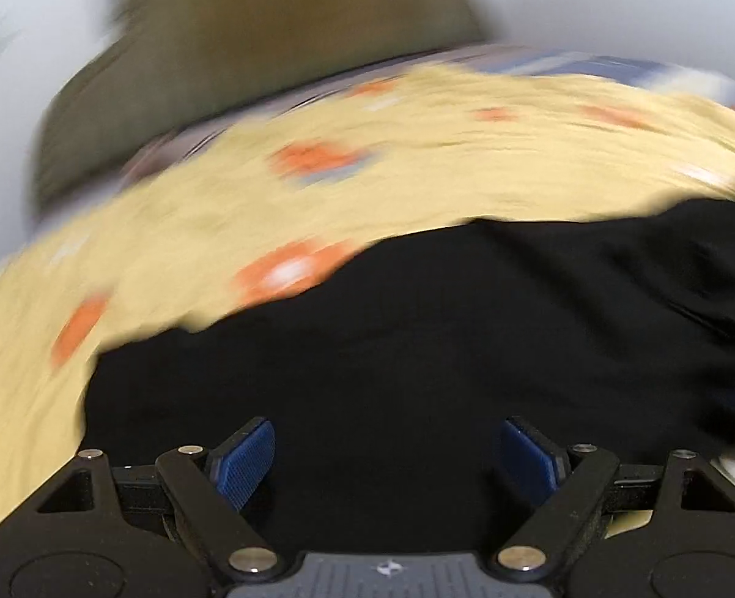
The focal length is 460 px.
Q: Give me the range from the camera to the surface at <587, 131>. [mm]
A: 508 mm.
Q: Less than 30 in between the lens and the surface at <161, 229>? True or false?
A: True.
